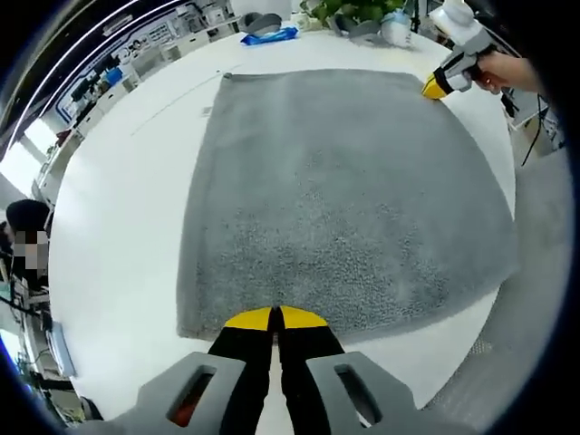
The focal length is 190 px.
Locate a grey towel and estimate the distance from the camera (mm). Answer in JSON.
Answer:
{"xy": [336, 190], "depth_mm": 140}

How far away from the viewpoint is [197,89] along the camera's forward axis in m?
0.291

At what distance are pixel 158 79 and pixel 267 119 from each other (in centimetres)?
67.5

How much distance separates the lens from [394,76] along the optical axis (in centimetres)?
22.0

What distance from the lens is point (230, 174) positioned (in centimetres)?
16.4

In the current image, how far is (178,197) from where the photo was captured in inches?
6.90

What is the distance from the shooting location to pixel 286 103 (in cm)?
18.6

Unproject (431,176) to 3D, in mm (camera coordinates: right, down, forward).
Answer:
(133, -40, 132)

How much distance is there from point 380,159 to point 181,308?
20.3cm

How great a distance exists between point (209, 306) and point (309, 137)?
164mm

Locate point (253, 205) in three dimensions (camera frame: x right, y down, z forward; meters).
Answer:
(-0.024, -0.012, 0.146)

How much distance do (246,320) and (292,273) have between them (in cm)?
4.6

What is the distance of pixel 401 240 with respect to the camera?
11.7cm

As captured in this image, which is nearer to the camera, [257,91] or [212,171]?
[212,171]

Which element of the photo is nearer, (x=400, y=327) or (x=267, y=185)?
(x=400, y=327)

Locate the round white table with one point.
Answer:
(117, 199)

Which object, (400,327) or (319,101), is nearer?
(400,327)

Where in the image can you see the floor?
(526, 299)

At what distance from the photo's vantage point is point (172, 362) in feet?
0.359

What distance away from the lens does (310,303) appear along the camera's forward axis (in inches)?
4.48
